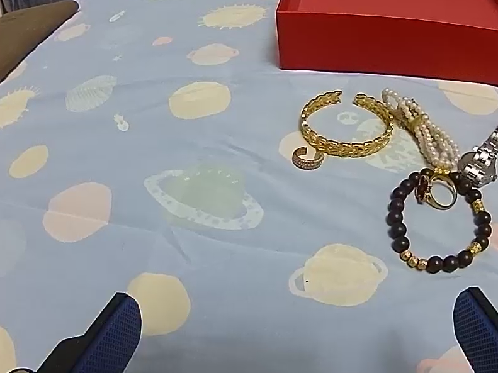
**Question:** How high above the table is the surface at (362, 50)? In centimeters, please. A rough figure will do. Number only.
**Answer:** 2

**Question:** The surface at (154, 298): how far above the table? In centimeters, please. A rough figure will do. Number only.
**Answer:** 0

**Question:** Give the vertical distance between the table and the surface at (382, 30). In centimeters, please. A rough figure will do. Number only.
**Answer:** 4

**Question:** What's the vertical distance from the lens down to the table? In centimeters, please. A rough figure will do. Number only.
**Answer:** 16

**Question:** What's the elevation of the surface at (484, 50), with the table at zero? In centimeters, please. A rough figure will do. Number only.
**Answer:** 3

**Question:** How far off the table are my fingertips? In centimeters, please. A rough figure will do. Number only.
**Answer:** 4

